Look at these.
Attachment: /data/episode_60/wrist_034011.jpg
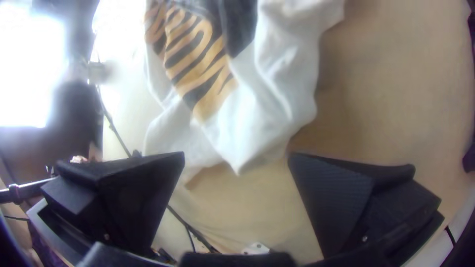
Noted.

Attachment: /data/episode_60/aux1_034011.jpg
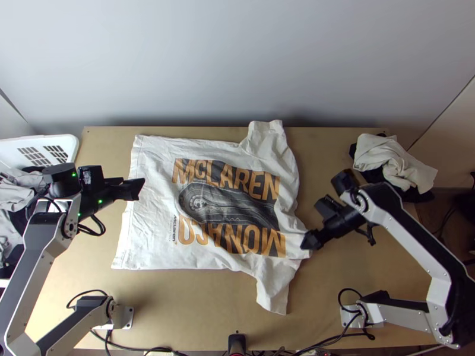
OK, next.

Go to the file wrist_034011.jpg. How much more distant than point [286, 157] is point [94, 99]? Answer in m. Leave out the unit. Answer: 0.280
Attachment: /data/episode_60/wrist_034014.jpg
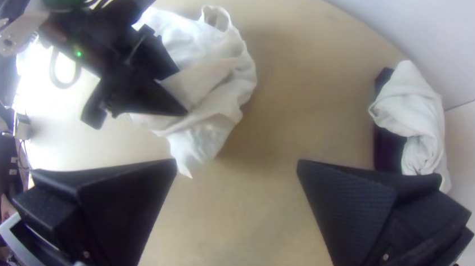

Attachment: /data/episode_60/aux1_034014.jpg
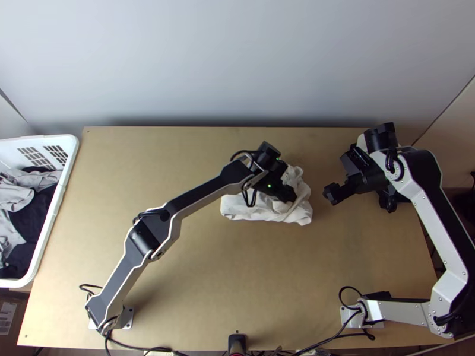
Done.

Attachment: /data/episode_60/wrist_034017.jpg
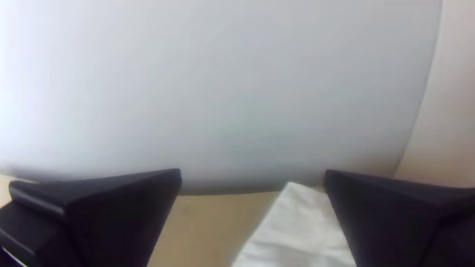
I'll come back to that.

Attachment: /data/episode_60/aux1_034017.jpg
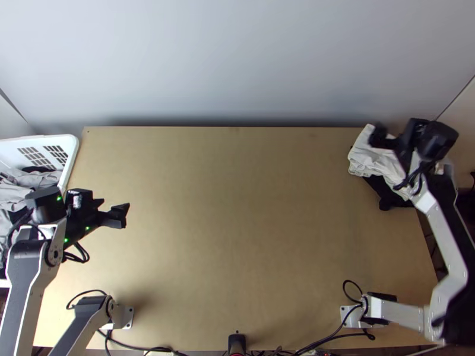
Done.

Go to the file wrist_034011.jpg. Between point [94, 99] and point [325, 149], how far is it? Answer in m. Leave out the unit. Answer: 0.706
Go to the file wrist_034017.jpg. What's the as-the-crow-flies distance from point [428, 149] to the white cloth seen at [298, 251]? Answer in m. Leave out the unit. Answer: 0.539
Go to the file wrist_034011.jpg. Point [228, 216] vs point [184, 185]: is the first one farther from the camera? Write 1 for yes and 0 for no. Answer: 0
